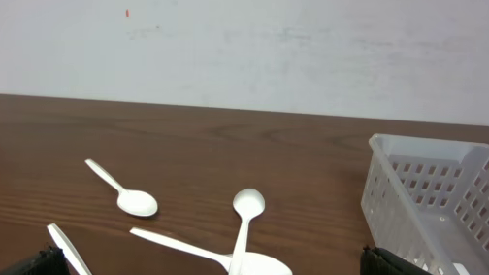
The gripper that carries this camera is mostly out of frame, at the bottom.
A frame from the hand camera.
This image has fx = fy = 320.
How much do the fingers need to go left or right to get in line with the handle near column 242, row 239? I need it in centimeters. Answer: right: 3.2
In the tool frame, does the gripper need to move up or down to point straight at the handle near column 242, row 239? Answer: down
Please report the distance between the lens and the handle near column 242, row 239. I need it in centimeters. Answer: 32.1
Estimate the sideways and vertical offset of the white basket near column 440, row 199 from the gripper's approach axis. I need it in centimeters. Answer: right: 26.7, then down: 13.7
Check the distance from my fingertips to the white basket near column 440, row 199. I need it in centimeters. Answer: 37.9
